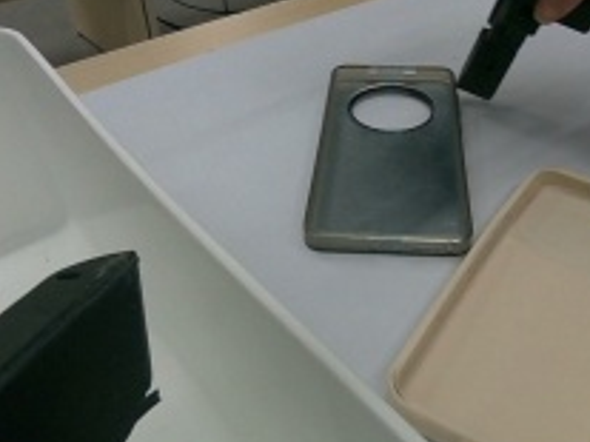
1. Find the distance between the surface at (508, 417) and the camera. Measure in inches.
8.5
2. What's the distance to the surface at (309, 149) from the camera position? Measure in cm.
36.5
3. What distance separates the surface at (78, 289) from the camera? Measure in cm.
8.1
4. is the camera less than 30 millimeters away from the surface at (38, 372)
No.
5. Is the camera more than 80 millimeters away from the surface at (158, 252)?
Yes.
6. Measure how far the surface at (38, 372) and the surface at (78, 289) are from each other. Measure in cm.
1.4
